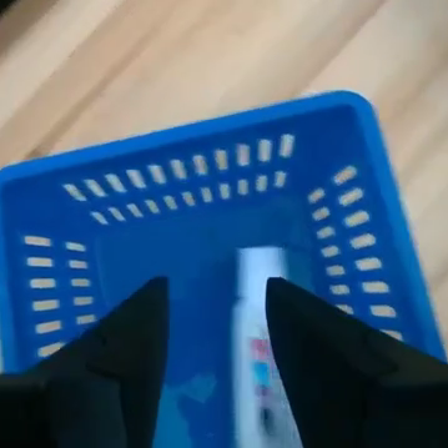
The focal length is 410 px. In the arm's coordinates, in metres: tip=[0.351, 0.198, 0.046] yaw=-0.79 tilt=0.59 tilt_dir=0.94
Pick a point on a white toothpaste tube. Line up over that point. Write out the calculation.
White toothpaste tube: at (258, 357)
Spot straight below the gripper: (223, 306)
Offset right in the image ~ 0.012 m
Offset up in the image ~ -0.018 m
Image right, in the arm's axes = (cos(yaw), sin(yaw)) = (cos(-0.79), sin(-0.79)) = (0.704, -0.710)
Image up, in the arm's axes = (-sin(yaw), cos(yaw)) = (0.710, 0.704)
Move = offset right * image right + offset up * image up = 0.012 * (0.704, -0.710) + (-0.018) * (0.710, 0.704) = (-0.004, -0.021) m
Goal = tip + move = (0.351, 0.198) + (-0.004, -0.021) = (0.347, 0.177) m
Length of the move = sqrt((-0.004)**2 + (-0.021)**2) = 0.021 m
Lined up before moving (within 0.02 m)? 0.021 >= 0.02, so no
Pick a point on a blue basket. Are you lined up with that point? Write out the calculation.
Blue basket: at (49, 267)
Spot straight below the gripper: (223, 306)
Offset right in the image ~ -0.057 m
Offset up in the image ~ 0.011 m
Image right, in the arm's axes = (cos(yaw), sin(yaw)) = (cos(-0.79), sin(-0.79)) = (0.704, -0.710)
Image up, in the arm's axes = (-sin(yaw), cos(yaw)) = (0.710, 0.704)
Move = offset right * image right + offset up * image up = -0.057 * (0.704, -0.710) + 0.011 * (0.710, 0.704) = (-0.032, 0.048) m
Goal = tip + move = (0.351, 0.198) + (-0.032, 0.048) = (0.319, 0.246) m
Length of the move = sqrt((-0.032)**2 + 0.048**2) = 0.058 m
Lined up (within 0.02 m)? 0.058 >= 0.02, so no
